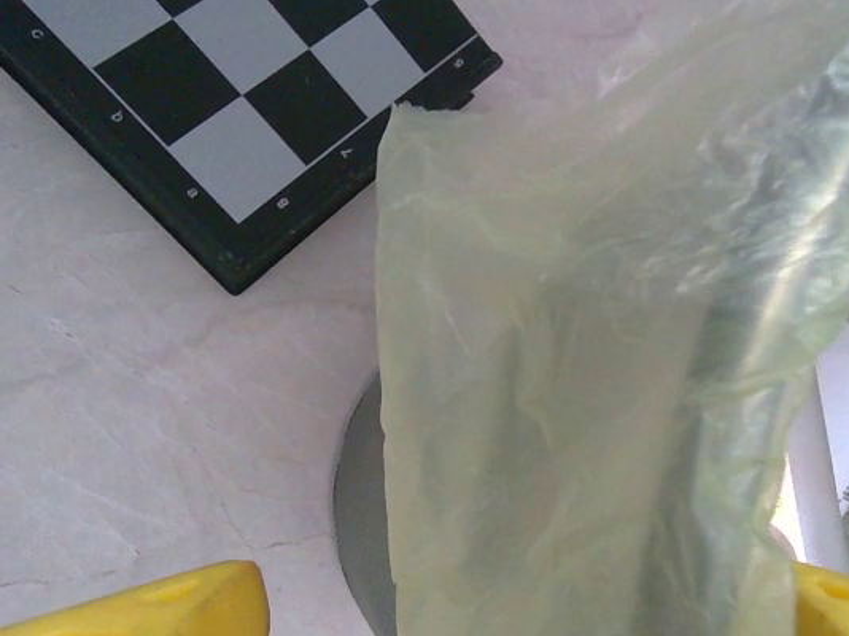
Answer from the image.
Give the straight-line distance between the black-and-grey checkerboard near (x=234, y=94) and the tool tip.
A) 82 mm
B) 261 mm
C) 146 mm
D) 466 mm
B)
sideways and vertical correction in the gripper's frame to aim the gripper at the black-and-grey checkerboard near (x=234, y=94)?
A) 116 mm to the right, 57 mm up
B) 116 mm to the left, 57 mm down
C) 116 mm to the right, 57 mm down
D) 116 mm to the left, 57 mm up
D)
